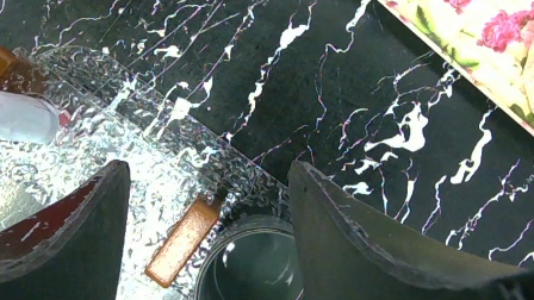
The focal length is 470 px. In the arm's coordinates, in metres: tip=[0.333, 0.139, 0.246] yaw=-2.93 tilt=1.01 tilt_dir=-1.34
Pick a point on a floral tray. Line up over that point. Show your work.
Floral tray: at (483, 25)
Spot straight below the gripper: (223, 176)
Error right in the picture ≈ 0.214 m
Error up in the picture ≈ 0.121 m
Picture right, in the arm's axes = (cos(yaw), sin(yaw)) = (cos(-2.93), sin(-2.93)) = (-0.978, -0.210)
Picture up, in the arm's axes = (-sin(yaw), cos(yaw)) = (0.210, -0.978)
Move = error right · picture right + error up · picture up = 0.214 · (-0.978, -0.210) + 0.121 · (0.210, -0.978) = (-0.184, -0.163) m
New position = tip + move = (0.333, 0.139) + (-0.184, -0.163) = (0.149, -0.024) m
Distance to move = √((-0.184)² + (-0.163)²) = 0.246 m
Lined up already (within 0.02 m)? 0.246 ≥ 0.02, so no
